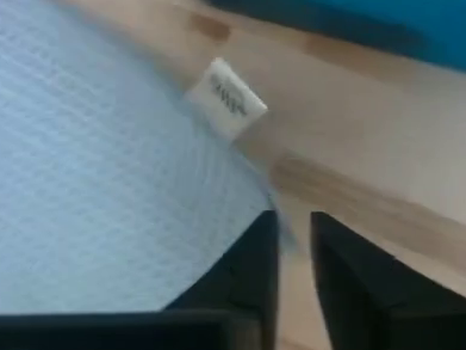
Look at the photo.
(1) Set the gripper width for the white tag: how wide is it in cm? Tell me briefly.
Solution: Probably around 3.3 centimeters.
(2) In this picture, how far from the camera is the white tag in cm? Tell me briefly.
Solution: 18.1 centimeters, roughly.
